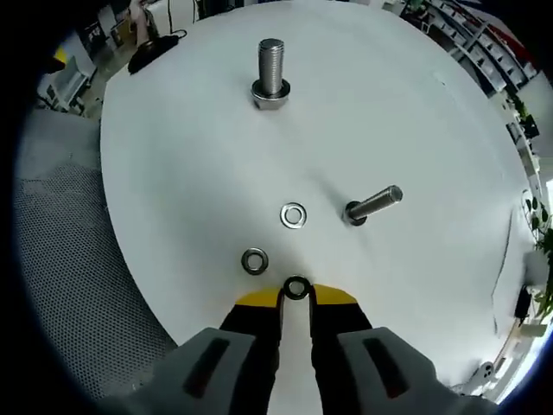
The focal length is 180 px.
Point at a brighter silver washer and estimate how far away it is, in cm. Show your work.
Position in the image: (293, 215)
Opposite edges: (292, 202), (292, 229)
Size in pixels = 229 - 202 = 27 px
Actual size: about 2.0 cm
Depth = focal length * actual size / size in pixels = 180 * 2.0 / 27 = 13.3 cm
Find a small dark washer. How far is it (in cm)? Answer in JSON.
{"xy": [295, 288], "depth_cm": 12.2}
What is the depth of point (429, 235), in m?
0.14
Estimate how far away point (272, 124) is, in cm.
15.0
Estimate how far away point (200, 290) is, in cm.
11.7
